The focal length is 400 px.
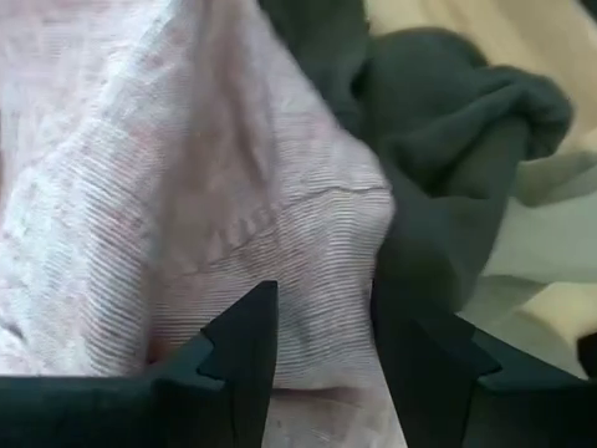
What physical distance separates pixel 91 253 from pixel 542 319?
0.908ft

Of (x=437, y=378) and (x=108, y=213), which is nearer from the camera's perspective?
(x=437, y=378)

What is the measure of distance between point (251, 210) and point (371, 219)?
3.6 cm

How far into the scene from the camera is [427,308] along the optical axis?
85 mm

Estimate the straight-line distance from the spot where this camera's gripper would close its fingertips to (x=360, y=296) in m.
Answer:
0.008

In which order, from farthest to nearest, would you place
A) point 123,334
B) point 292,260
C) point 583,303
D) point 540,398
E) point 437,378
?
point 583,303
point 292,260
point 123,334
point 437,378
point 540,398

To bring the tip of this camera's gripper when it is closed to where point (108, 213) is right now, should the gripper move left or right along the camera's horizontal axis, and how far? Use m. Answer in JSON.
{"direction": "left", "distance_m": 0.055}

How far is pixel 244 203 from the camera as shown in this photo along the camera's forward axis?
12.5 cm

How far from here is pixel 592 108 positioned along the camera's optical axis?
270 mm

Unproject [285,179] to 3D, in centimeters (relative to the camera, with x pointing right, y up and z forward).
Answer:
(-0.4, 1.3, 12.3)

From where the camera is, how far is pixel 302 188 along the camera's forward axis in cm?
12.1

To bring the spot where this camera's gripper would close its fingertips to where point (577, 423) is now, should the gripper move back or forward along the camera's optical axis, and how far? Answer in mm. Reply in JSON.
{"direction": "back", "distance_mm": 68}

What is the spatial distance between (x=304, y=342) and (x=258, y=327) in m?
0.038

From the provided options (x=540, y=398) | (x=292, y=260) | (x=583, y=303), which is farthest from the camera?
(x=583, y=303)

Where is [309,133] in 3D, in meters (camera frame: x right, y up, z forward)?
(0.003, 0.028, 0.128)

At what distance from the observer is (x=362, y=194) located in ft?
0.381

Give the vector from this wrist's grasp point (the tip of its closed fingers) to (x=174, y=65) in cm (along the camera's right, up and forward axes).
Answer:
(-4.3, 6.4, 0.1)

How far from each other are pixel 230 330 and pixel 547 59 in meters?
0.307

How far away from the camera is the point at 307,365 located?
0.361 ft

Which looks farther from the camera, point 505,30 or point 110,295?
point 505,30

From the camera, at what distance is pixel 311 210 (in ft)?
0.387

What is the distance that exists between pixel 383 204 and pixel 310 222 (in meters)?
0.021

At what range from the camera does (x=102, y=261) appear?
96mm

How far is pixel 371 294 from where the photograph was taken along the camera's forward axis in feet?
0.351

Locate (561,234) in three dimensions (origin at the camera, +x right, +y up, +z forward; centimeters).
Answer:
(14.9, -0.6, 22.8)

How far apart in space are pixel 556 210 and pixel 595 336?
0.091 m
